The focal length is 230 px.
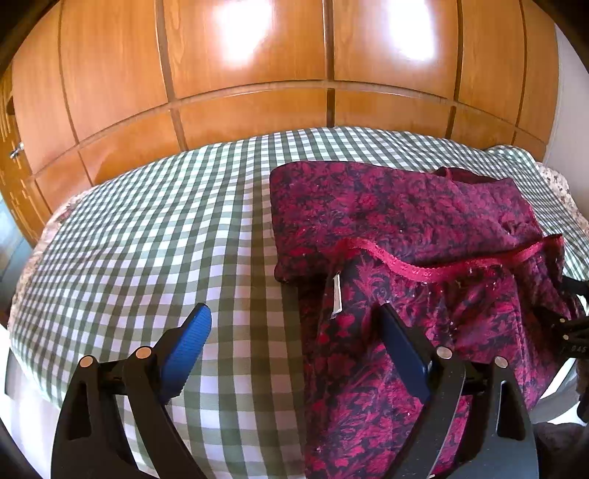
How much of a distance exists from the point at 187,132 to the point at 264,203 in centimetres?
36.5

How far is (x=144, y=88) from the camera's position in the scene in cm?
36.4

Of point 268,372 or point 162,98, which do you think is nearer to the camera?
point 268,372

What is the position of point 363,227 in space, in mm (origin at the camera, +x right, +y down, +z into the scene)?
(58, -16, 184)

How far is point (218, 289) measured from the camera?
20.9cm

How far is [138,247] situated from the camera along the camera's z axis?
0.257m

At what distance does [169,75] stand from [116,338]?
54.2cm

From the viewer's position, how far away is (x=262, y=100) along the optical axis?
1.479 ft

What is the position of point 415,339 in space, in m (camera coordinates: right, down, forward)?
(0.047, 0.036, 0.074)

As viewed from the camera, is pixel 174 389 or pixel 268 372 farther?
pixel 268 372

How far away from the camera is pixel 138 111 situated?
400 millimetres

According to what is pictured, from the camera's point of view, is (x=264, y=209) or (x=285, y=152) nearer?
(x=264, y=209)

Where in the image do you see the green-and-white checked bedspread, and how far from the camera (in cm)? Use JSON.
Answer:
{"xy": [147, 239], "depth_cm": 26.8}

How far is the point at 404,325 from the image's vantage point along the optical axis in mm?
84

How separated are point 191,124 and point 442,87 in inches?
26.87

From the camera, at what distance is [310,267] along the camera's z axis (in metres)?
0.172

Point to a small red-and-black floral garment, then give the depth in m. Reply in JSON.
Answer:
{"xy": [405, 229], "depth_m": 0.177}

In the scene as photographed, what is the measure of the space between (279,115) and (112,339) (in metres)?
0.542

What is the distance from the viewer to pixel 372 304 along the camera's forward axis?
0.354 ft

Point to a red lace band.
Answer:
[433,270]
